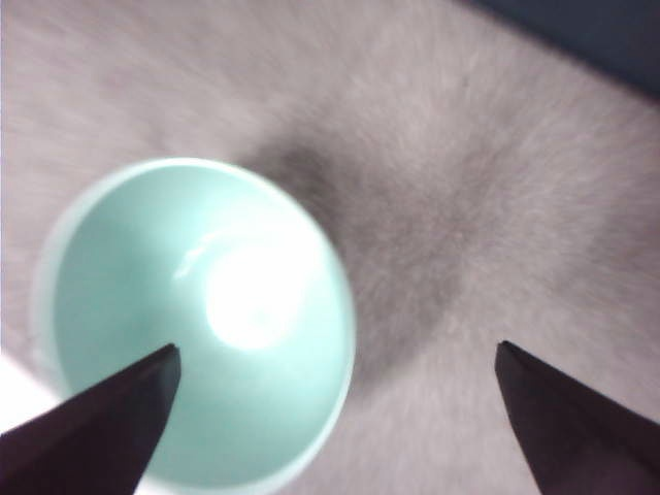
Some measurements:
From the viewpoint of this photo, pixel column 263, row 415 is 184 millimetres away.
The estimated depth of pixel column 548, row 126 from the camera is 177 millimetres.
From where the picture was taken, pixel column 604, row 466 is about 80 millimetres away.
As far as I can tell, the teal bowl at column 196, row 329 is 207 millimetres from the camera.
Pixel column 552, row 302 is at a depth of 182 millimetres.
The 3D distance between the teal bowl at column 196, row 329 and pixel column 376, row 186 comes to 102 millimetres.
Along the camera's viewing axis, pixel column 376, row 186 is 196 millimetres out.
